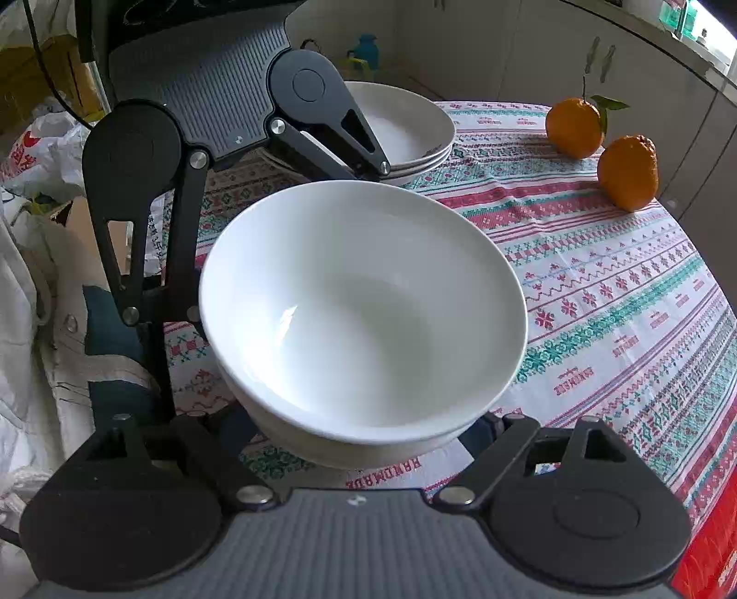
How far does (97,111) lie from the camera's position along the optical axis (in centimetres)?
65.9

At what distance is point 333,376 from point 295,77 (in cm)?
13.4

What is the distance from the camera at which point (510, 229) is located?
0.26m

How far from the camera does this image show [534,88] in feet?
2.94

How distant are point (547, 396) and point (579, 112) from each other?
0.35 meters

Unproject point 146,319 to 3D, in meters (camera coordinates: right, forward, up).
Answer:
(-0.084, 0.119, -0.001)

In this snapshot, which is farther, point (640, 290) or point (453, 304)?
point (640, 290)

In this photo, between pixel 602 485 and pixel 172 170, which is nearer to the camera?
pixel 602 485

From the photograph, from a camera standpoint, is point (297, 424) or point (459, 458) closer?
point (297, 424)

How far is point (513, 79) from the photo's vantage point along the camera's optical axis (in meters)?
0.95

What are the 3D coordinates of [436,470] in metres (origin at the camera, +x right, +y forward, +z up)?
(0.043, 0.167, -0.082)

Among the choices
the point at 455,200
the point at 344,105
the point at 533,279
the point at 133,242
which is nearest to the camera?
the point at 133,242

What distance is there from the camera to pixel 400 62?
150.3 cm

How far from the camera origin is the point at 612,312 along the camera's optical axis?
225 mm

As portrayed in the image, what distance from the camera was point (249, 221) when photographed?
0.364ft

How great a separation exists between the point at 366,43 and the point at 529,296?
169.3 cm

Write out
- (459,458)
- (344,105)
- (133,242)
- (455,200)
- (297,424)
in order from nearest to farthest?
(297,424) < (133,242) < (344,105) < (459,458) < (455,200)

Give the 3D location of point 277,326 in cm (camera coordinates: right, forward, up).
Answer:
(-3.1, 13.3, -0.4)

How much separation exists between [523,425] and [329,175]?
5.25 inches

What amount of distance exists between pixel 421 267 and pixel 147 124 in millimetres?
126

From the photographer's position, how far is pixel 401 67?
150.8 centimetres

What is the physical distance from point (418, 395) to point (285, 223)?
0.265ft

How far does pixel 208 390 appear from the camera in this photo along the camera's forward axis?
7.18 inches
